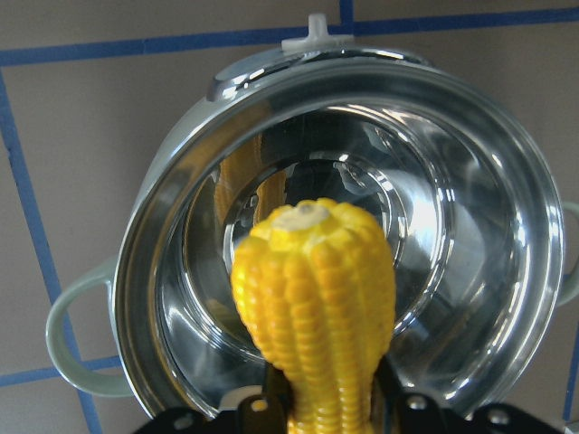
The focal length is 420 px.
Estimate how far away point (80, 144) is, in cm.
29.6
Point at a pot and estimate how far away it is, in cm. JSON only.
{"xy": [471, 344], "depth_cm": 26.9}
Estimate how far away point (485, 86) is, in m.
0.34
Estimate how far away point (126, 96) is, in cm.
29.1
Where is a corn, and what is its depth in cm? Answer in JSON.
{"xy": [312, 273], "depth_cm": 11.2}
